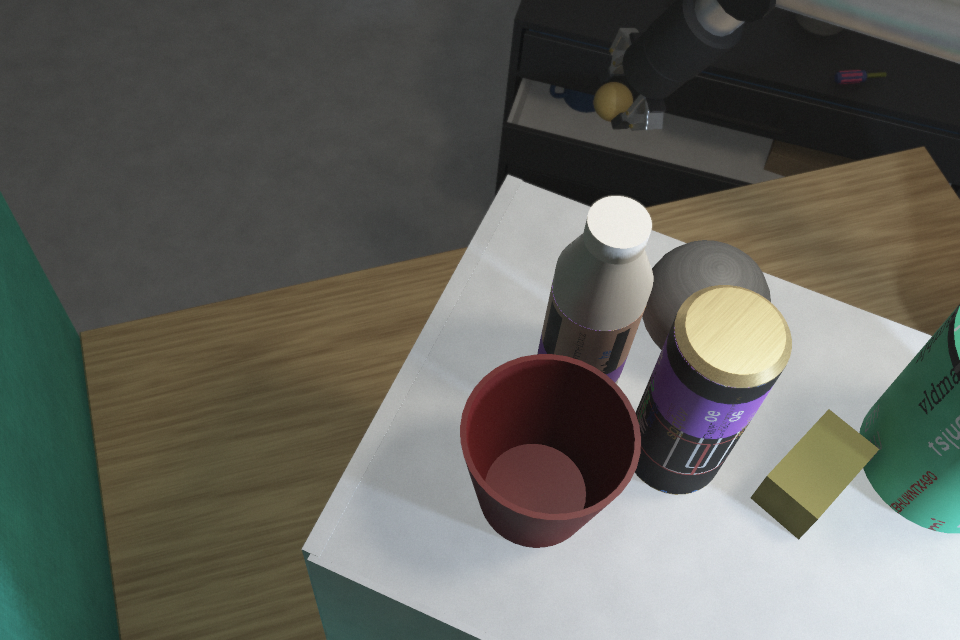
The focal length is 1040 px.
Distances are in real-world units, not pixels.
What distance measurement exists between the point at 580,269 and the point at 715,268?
9.8 cm

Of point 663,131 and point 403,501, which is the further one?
point 663,131

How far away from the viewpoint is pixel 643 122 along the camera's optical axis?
107.6cm

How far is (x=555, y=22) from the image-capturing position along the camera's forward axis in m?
1.75

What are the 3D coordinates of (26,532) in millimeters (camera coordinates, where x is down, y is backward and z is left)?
(145, -711, 310)

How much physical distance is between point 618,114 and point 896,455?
25.60 inches

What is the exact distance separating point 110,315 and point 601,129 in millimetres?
1039

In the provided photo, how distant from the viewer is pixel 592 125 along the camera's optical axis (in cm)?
194.0

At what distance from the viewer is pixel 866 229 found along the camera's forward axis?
46.69 inches

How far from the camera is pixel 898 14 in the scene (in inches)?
31.89

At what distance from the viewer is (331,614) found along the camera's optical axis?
61.2 centimetres

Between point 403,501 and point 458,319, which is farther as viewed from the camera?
point 458,319

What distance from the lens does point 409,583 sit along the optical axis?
53.1 centimetres

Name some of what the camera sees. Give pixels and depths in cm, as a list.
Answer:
- bottle [601, 288]: 49.5 cm
- cup [547, 446]: 57.1 cm

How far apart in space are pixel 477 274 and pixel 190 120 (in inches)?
74.78

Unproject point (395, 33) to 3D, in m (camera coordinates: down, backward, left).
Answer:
(-0.700, -2.541, 0.206)

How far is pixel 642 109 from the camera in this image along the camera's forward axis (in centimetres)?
109.1

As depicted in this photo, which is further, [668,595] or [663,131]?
[663,131]
